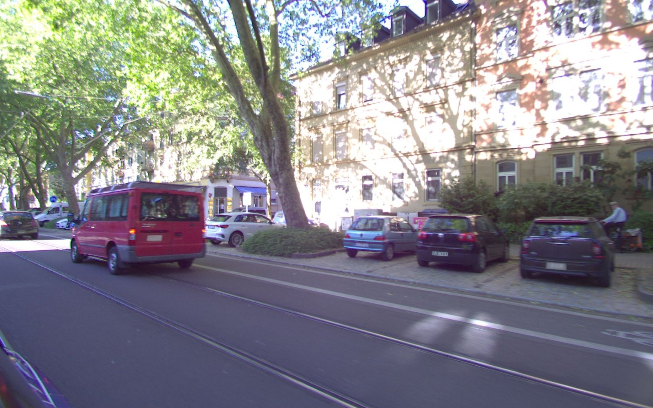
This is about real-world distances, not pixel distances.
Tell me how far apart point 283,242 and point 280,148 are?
3.33 meters

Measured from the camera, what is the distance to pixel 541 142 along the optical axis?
1731 centimetres

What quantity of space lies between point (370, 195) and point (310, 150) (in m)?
6.71

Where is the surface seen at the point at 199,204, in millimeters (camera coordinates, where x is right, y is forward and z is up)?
(-3231, 8983, -6)

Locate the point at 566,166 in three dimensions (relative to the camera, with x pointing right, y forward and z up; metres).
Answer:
(11.26, 16.87, 1.71)

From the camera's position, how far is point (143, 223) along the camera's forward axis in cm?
726

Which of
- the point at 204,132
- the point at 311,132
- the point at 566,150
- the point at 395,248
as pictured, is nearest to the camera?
the point at 395,248

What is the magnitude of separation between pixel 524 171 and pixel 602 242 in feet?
40.1

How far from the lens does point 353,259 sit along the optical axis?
1135 centimetres

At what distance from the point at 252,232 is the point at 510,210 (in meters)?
11.3

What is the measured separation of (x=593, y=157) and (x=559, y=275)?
15792 mm

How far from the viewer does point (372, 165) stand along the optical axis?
24.5m

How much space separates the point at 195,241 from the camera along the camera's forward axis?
319 inches

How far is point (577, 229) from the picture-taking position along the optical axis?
752 cm

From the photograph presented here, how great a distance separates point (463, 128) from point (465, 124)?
28 centimetres

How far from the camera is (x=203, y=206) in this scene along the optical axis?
8455mm

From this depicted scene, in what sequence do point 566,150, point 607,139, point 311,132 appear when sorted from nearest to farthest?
point 607,139 → point 566,150 → point 311,132

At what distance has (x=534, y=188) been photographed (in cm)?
1538

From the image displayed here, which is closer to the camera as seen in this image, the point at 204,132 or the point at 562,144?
the point at 562,144

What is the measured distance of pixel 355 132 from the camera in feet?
83.4

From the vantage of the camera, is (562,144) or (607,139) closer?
(607,139)

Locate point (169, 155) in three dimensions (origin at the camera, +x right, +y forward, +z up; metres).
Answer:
(-19.70, 44.08, 5.87)

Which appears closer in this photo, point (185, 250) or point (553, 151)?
point (185, 250)
